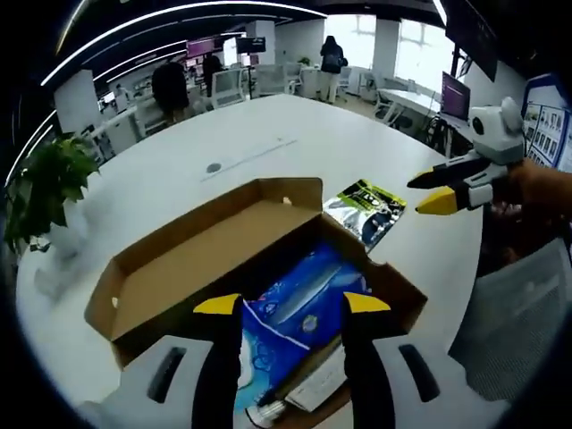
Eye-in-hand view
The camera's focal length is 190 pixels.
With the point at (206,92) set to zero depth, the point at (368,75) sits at 1.37 m.
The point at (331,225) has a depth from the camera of 0.20 m.
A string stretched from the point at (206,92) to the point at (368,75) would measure 3.83 m.
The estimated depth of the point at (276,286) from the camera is 0.20 m.
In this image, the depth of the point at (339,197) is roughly 0.36 m.
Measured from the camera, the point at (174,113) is 1.91 m away.
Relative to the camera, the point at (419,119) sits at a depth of 1.86 m.
